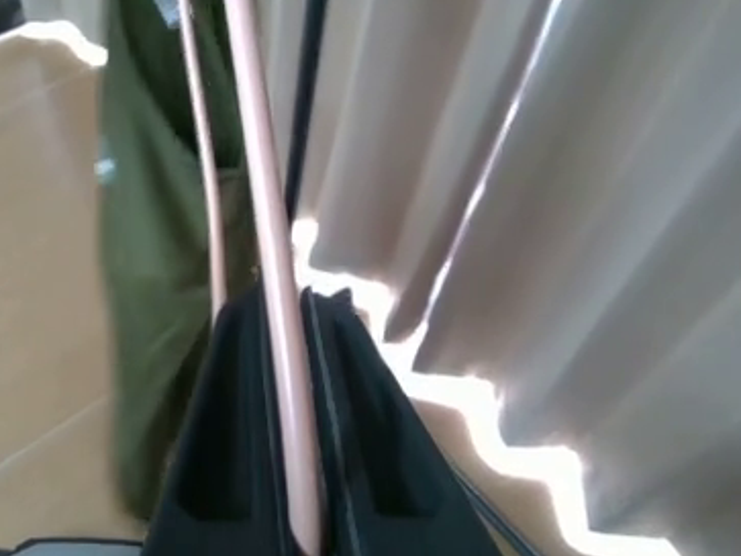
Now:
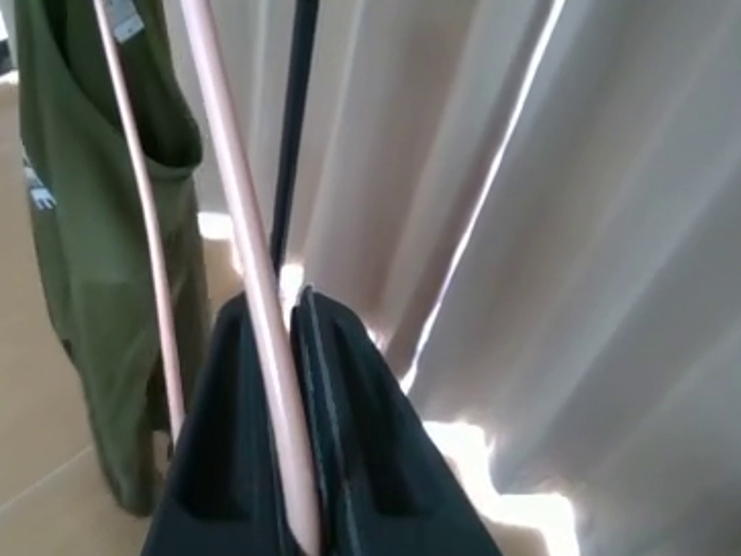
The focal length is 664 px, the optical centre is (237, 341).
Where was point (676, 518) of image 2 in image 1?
[681, 469]
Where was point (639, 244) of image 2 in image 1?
[654, 192]
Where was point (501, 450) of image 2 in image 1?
[509, 405]
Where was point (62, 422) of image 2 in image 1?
[76, 372]
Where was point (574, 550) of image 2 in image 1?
[580, 500]
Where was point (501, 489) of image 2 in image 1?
[508, 441]
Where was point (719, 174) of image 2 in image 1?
[738, 118]
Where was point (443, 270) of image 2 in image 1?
[457, 222]
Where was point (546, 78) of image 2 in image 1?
[565, 21]
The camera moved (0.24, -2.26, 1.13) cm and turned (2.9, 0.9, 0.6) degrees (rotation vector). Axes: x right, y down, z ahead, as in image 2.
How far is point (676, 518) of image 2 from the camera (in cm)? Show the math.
In image 1: (681, 469)
Lens distortion: too large to triangulate
Depth ≈ 84.7 cm
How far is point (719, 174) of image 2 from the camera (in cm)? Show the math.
In image 1: (738, 118)
Lens distortion: too large to triangulate
Depth ≈ 55.9 cm
